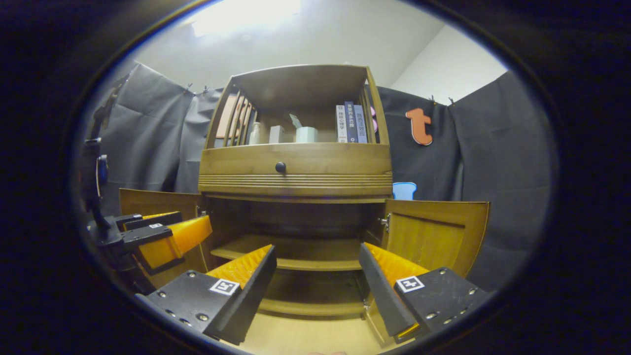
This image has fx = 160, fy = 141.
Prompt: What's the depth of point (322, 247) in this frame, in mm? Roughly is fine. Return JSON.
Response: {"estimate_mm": 508}

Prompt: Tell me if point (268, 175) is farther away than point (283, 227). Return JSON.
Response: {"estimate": false}

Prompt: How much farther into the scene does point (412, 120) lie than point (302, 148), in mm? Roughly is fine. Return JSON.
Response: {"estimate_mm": 387}

